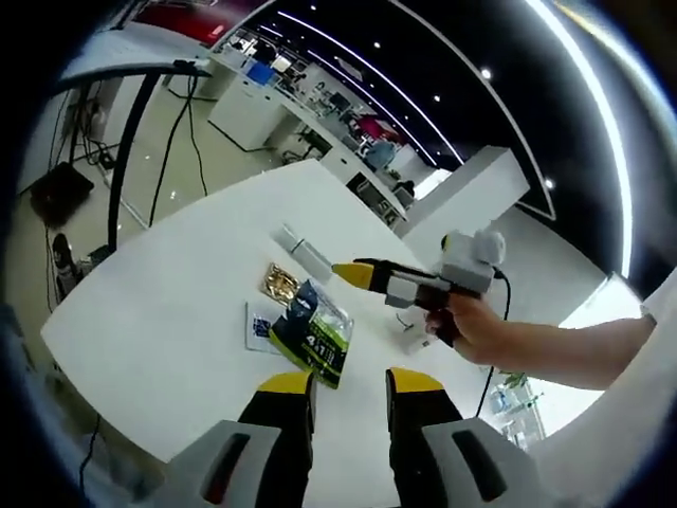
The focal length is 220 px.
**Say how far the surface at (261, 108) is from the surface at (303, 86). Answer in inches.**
141.1 inches

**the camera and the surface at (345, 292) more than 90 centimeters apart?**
No

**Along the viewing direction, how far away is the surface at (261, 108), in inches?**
75.4 inches

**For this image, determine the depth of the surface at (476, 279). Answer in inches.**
8.9 inches

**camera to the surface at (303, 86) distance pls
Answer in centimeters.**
417.5 centimeters

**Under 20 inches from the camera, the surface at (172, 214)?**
Yes

